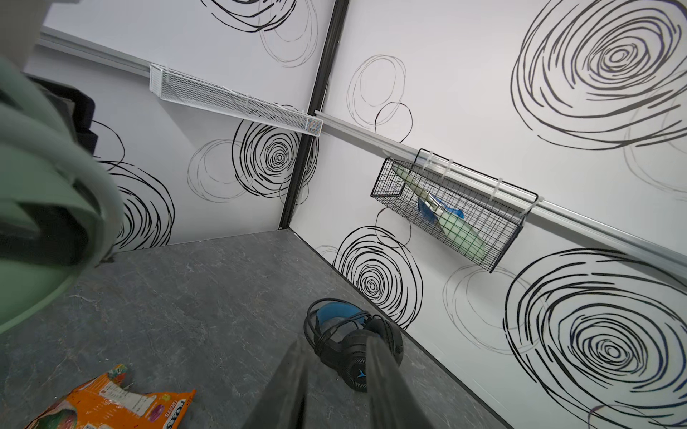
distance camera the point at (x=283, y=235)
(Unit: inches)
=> Measured from the camera, the point at (x=283, y=235) is 34.9 in away.
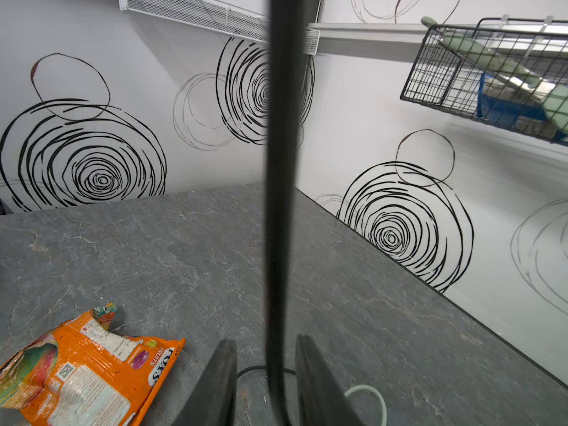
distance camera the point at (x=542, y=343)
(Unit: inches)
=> Measured from the camera, the point at (x=542, y=343) is 17.6 in away.
